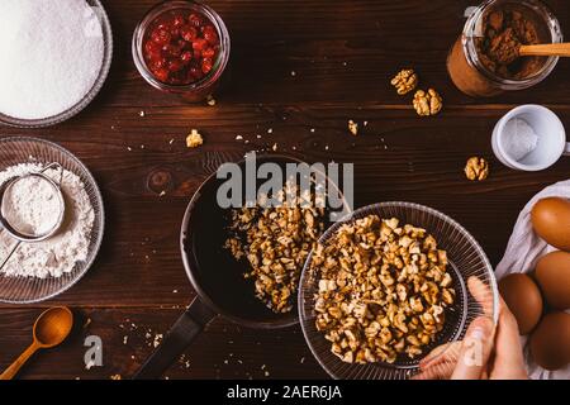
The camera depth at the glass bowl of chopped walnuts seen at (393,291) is 827 mm.
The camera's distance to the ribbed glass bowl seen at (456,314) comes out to 858 mm.
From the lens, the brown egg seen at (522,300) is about 840 mm away.
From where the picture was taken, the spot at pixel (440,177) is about 891 mm away.
